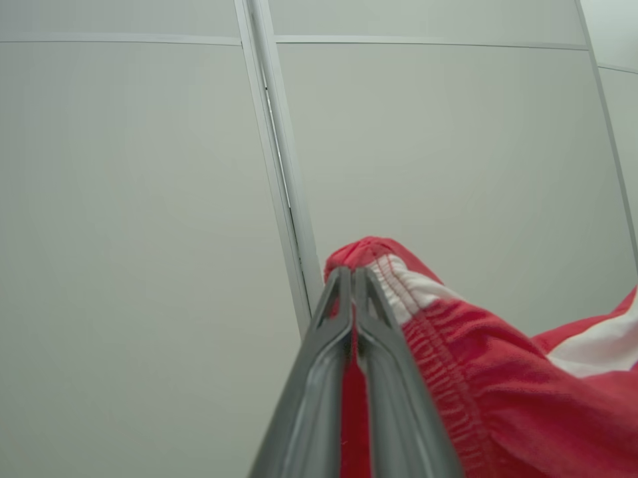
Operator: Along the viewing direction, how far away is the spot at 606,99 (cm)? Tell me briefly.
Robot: About 87.8 centimetres.
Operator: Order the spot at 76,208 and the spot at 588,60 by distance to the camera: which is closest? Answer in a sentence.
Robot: The spot at 76,208 is in front.
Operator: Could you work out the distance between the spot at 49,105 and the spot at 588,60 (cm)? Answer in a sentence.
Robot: I'd say 144.6 centimetres.
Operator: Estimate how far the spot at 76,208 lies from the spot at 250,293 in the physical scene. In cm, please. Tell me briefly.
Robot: Estimated: 33.0 centimetres.
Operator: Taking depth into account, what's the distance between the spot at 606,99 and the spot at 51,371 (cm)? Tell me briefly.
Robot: About 148.9 centimetres, straight-line.
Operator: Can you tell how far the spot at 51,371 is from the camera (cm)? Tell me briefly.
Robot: Approximately 55.7 centimetres.
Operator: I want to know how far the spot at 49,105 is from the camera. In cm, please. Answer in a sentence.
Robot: It's roughly 60.9 centimetres from the lens.
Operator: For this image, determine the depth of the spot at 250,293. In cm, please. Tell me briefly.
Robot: Approximately 66.4 centimetres.
